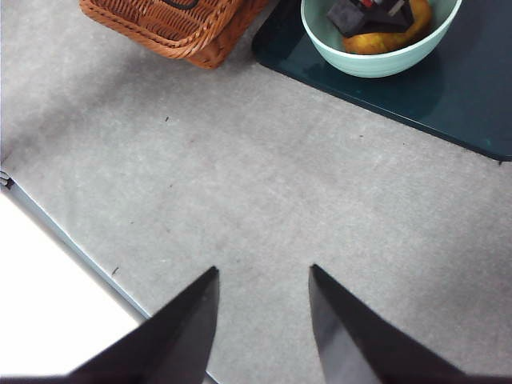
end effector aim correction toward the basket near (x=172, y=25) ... left 0.102 m, up 0.099 m
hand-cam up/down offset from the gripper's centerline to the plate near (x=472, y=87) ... up 0.044 m
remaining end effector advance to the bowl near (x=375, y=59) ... 0.173 m
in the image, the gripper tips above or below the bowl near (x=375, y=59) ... below
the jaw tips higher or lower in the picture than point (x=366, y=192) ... lower
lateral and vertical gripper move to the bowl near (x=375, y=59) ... right 0.081 m, up 0.066 m
